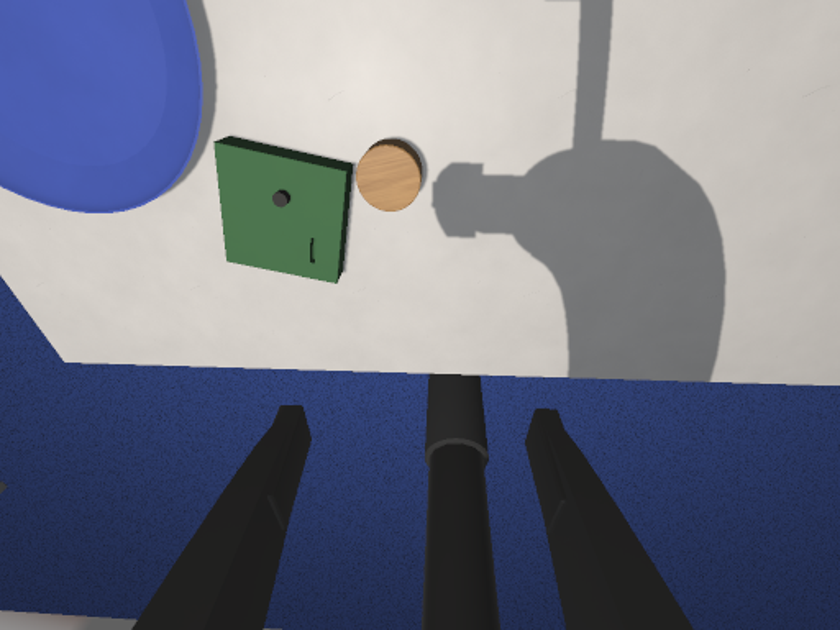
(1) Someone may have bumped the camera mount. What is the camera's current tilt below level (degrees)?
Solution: 55 deg
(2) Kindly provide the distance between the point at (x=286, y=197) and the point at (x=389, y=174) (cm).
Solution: 9 cm
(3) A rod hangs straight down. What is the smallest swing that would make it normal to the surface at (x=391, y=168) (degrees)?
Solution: 0 deg
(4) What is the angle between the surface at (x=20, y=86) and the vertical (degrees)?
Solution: 90 deg
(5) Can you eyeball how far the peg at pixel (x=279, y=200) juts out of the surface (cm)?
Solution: 1 cm
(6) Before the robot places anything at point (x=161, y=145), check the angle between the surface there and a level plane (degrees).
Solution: 22 deg
